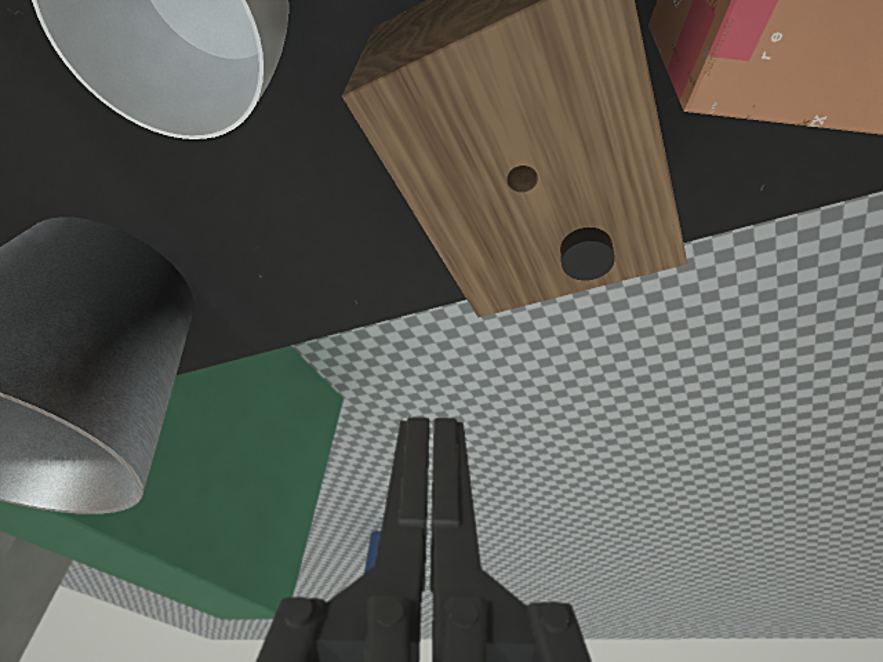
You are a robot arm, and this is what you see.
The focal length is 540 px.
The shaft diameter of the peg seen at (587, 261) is 18 millimeters.
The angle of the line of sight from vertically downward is 49 degrees.
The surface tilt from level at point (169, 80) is 83 degrees.
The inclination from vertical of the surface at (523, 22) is 90 degrees.
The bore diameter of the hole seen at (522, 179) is 10 millimeters.
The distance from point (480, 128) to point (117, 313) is 189 millimeters.
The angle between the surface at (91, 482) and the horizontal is 80 degrees.
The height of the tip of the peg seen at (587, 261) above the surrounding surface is 7 millimeters.
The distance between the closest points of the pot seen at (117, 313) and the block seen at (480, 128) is 152 millimeters.
